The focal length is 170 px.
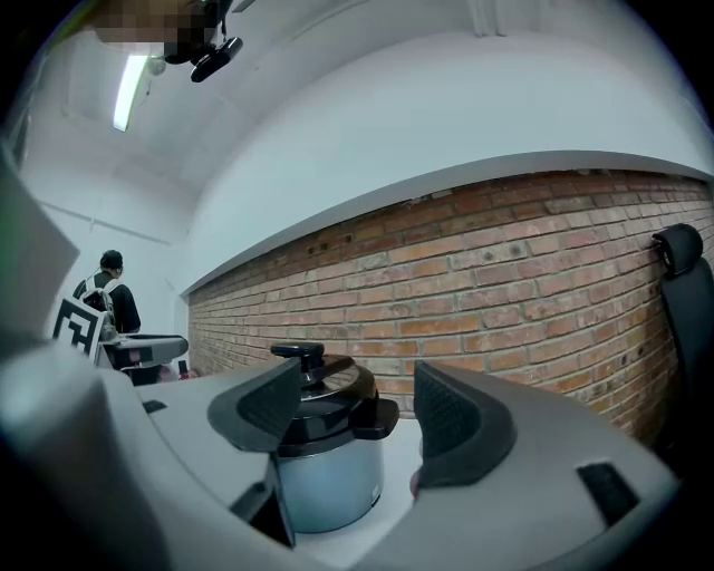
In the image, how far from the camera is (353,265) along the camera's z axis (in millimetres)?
618

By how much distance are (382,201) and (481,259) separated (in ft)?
1.17

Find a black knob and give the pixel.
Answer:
(300, 354)

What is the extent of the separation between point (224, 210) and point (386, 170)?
51.56 inches

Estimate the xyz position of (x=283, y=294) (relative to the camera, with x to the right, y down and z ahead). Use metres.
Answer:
(-0.345, 0.078, 0.772)

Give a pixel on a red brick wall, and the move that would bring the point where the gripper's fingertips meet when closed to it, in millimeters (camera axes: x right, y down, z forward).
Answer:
(501, 301), offset (406, 10, 272)

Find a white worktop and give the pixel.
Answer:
[373, 539]

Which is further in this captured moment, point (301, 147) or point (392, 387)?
point (301, 147)

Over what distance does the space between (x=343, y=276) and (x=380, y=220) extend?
0.25 m

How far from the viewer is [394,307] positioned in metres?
0.52

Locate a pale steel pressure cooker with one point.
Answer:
[330,482]

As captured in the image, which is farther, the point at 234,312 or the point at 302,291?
the point at 234,312

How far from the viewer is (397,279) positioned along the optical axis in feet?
1.74

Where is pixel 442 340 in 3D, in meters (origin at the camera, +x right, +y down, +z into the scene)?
(0.244, 0.175, 0.432)

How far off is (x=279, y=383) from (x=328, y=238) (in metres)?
0.67

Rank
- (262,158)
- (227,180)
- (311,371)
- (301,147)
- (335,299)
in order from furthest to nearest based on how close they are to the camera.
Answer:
1. (227,180)
2. (262,158)
3. (301,147)
4. (335,299)
5. (311,371)

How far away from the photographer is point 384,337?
0.51 metres

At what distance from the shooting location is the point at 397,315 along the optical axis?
0.51 meters

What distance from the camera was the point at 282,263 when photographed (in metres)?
0.82

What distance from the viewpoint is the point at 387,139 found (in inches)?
18.57

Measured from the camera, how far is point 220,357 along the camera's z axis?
1036 millimetres
